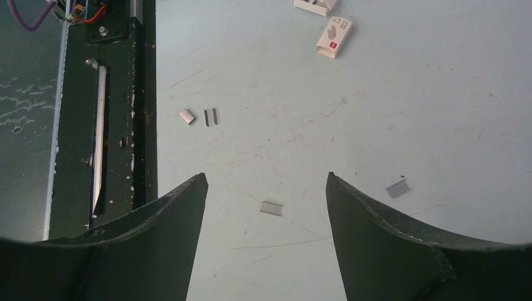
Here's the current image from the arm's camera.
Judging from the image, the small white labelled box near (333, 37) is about 2.3 in long.
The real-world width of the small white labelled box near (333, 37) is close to 1.2 in.
